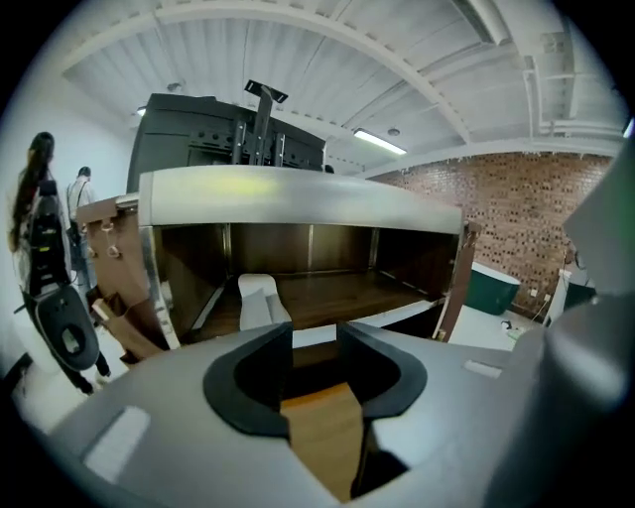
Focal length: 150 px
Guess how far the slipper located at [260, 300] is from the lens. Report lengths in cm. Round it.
Somewhere near 33 cm.

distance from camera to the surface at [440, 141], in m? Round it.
It's roughly 2.25 m from the lens.

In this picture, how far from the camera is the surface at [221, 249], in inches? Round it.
It's roughly 21 in from the lens.

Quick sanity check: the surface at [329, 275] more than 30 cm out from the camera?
yes

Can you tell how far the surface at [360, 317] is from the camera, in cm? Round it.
The surface at [360, 317] sits about 36 cm away.

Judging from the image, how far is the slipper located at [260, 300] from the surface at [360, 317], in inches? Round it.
The distance is about 10 in.

